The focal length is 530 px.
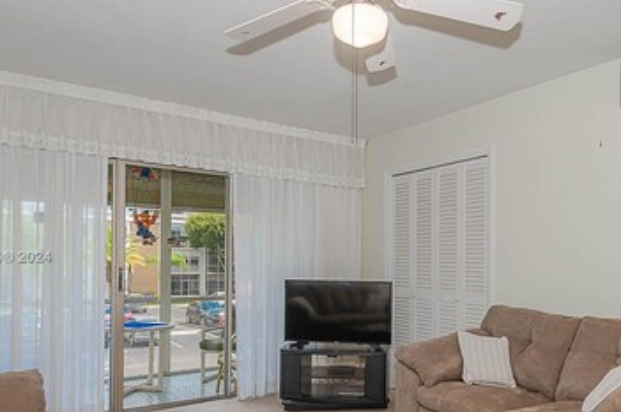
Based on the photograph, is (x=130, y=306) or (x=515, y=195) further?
(x=130, y=306)

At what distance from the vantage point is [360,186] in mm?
5672

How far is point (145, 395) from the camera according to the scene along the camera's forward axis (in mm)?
4883

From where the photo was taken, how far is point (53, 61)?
3.87 metres

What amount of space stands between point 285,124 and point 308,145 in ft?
1.07

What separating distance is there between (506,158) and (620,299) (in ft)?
4.67

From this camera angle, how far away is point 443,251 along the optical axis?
15.0 ft

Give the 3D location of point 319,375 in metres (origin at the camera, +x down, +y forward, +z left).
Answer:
(1.52, 4.61, -0.09)

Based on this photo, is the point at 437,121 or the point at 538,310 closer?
the point at 538,310

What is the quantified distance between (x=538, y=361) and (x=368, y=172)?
3.00 meters

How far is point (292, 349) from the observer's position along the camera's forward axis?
15.3 feet

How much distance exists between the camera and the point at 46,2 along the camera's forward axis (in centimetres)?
304

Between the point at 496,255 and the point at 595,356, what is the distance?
131 cm

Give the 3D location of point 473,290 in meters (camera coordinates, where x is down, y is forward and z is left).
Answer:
(0.71, 4.23, -1.37)

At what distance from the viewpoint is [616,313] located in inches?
121

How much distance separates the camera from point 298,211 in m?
5.31

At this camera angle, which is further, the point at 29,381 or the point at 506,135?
the point at 506,135

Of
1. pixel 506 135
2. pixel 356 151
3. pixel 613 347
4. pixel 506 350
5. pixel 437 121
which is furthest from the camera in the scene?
pixel 356 151

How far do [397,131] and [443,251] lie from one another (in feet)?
4.53

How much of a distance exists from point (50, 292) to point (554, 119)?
3.89m

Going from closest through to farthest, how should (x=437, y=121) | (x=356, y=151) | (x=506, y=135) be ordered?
(x=506, y=135) → (x=437, y=121) → (x=356, y=151)

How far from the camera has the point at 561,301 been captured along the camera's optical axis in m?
3.46

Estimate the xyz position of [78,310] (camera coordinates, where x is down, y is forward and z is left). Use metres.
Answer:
(0.81, 4.25, 1.72)
